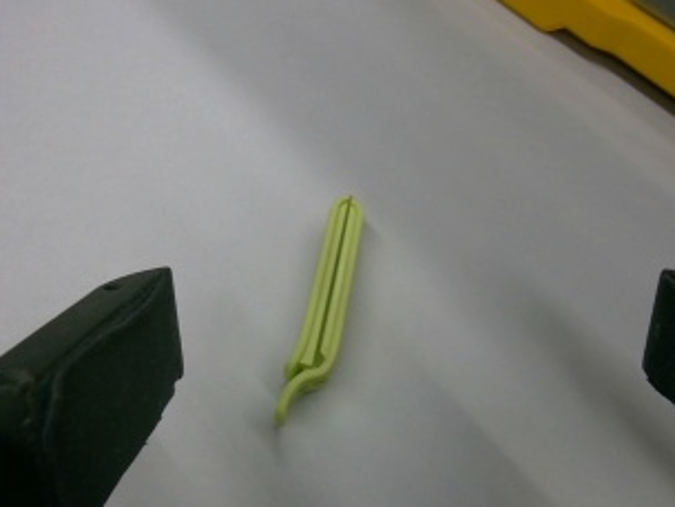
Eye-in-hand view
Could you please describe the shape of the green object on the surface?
It is long and narrow, with a curved tip at one end.
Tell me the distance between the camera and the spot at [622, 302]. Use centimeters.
Roughly 14.8 cm
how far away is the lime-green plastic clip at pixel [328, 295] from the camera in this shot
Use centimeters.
Roughly 13.0 cm
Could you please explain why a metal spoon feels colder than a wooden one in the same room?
Metal conducts heat away from your hand faster than wood does.
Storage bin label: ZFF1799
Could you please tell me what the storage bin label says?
ZFF1799
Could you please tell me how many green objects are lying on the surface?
There is one green object.
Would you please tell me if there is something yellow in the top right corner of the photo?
Yes, there is.
